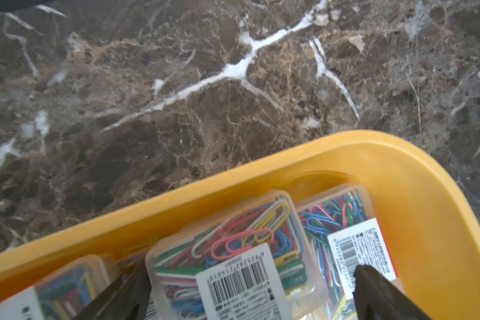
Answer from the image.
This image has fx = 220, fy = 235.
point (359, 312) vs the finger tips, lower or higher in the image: lower
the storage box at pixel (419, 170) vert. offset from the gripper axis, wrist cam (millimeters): up 34
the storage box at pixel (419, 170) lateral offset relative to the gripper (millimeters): right 76
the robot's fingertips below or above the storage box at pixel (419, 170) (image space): below
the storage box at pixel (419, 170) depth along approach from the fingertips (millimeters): 24
